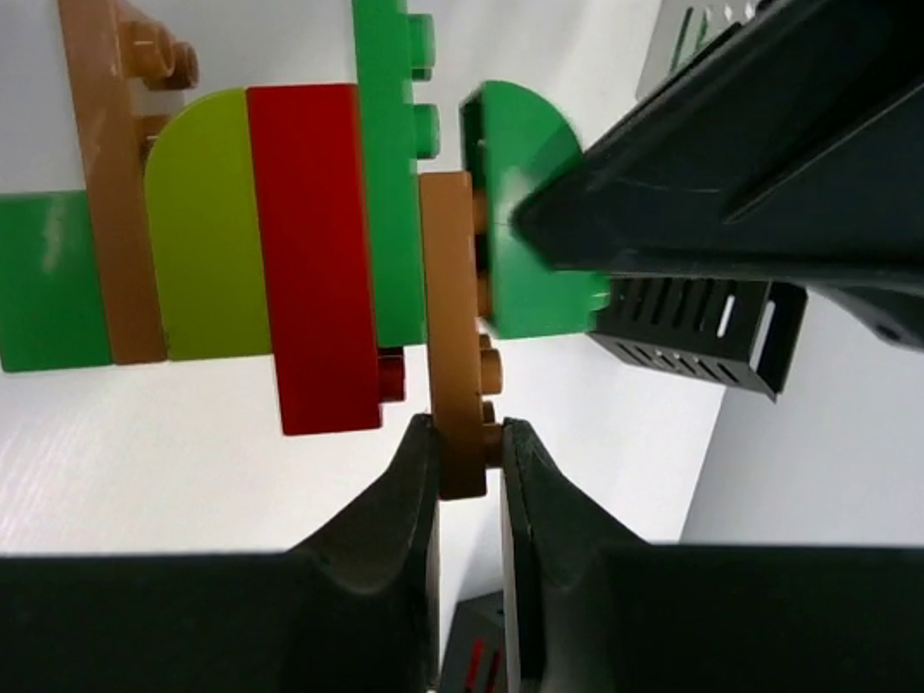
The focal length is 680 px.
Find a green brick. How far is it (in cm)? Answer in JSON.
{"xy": [33, 237], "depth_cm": 11.5}
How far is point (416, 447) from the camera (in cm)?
12.2
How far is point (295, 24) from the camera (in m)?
0.241
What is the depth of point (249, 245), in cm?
11.9
